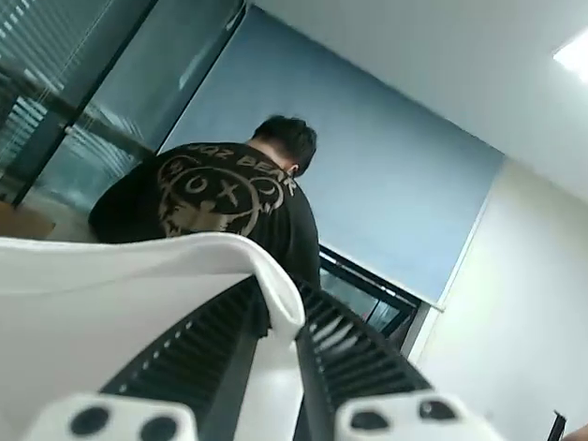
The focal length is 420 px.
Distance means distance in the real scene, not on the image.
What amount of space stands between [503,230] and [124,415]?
2.648m

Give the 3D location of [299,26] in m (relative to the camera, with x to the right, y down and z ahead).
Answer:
(0.029, -1.058, 2.313)

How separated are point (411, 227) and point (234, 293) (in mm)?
2326

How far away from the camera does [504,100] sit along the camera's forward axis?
2034 mm

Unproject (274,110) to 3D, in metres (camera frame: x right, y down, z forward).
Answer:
(-0.106, -0.608, 2.346)

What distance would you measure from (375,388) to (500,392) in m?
2.708

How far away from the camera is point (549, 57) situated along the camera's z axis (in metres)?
1.689

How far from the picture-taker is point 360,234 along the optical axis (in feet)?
7.625

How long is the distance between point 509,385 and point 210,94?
7.662 ft

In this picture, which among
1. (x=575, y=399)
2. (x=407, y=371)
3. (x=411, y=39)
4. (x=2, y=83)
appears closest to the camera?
(x=407, y=371)

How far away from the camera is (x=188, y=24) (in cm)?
220.0

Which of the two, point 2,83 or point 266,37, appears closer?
point 2,83

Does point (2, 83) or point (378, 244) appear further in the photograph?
point (378, 244)

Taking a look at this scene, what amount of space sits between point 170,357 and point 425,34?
2.116 m

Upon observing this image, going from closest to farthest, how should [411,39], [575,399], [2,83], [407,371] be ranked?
[407,371] → [2,83] → [411,39] → [575,399]

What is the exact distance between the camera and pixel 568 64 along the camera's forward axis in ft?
5.474

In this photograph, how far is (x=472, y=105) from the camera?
217.5 cm

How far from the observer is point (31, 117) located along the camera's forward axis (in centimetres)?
180.3

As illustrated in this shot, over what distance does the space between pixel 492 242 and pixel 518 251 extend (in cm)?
16.9

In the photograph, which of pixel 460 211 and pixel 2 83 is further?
pixel 460 211

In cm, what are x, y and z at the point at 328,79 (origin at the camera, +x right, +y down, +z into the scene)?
(19.3, -79.7, 237.7)

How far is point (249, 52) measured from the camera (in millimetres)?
2360

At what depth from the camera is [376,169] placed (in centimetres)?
235.6
